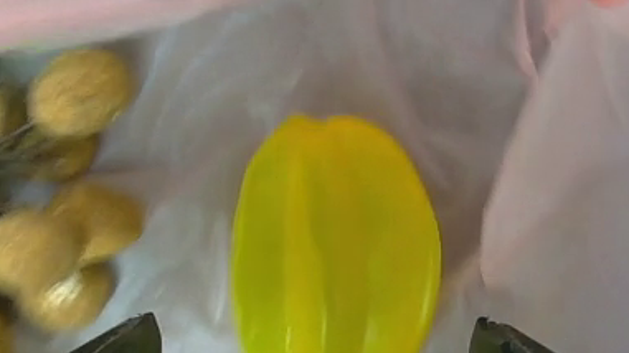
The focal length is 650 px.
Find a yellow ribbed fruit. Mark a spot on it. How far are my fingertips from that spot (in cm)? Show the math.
Where the fingertips would meet: pixel (317, 338), depth ≈ 14.9 cm
Yellow ribbed fruit: pixel (335, 266), depth ≈ 17.8 cm
Forward = object depth - fingertip depth = 17.8 - 14.9 = 2.9 cm
Right of the fingertips ≈ 0.5 cm
Down from the fingertips ≈ -1.6 cm
Distance = √(forward² + right² + down²) = √(2.9² + 0.5² + (-1.6)²) = 3.3 cm
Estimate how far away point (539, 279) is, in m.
0.226
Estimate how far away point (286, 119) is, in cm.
20.8
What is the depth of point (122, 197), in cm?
18.7
